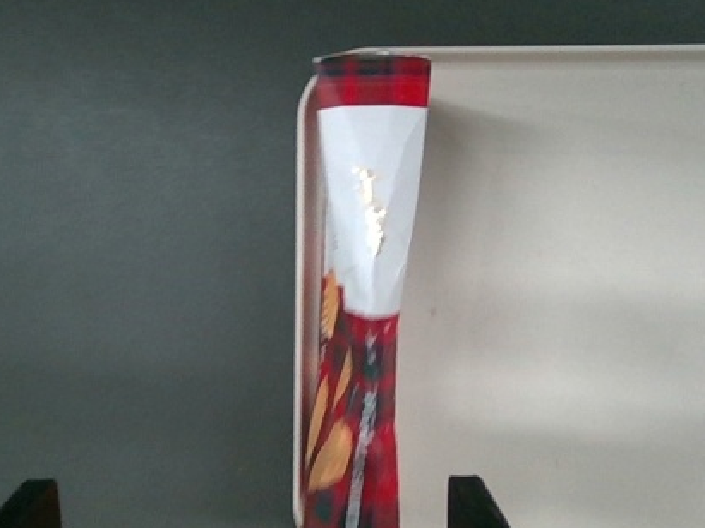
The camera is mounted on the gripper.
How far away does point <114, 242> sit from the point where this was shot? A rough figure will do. It's 14 inches away.
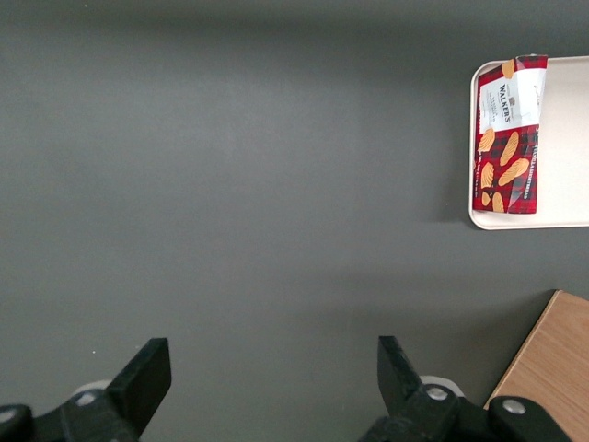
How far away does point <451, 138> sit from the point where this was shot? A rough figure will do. It's 23 inches away.
